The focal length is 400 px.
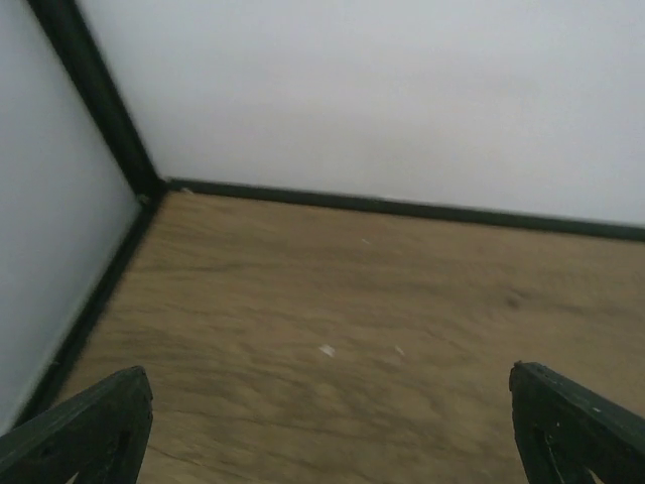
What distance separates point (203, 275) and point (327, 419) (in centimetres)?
18.3

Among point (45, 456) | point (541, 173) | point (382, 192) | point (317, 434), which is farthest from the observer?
point (382, 192)

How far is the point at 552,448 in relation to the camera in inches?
3.27

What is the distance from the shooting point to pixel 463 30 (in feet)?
1.015

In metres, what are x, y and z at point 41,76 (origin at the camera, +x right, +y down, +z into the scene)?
(-0.257, -0.153, 0.352)

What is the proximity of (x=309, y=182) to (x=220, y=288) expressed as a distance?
169 mm

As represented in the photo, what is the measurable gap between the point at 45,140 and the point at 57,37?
9.2 centimetres

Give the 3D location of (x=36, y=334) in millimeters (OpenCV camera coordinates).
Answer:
(-279, 85, 375)

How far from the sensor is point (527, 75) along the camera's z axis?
1.080 ft

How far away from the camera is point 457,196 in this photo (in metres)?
0.451

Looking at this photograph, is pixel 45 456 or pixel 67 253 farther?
pixel 67 253

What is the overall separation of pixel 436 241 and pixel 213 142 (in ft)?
0.885

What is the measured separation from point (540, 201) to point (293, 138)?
0.925 ft

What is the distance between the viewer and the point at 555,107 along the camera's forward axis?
347mm

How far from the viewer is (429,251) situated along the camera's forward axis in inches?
15.96

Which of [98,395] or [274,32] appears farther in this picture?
[274,32]

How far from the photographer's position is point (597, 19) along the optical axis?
289 mm

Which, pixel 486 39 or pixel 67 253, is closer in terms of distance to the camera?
pixel 486 39

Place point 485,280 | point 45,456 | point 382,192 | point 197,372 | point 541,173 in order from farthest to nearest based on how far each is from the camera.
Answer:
point 382,192 → point 541,173 → point 485,280 → point 197,372 → point 45,456

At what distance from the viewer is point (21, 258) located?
1.155ft

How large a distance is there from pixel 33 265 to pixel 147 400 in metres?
0.356

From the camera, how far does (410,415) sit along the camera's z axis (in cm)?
30.8

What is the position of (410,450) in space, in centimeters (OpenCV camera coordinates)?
(6.3, 15.3, 29.3)
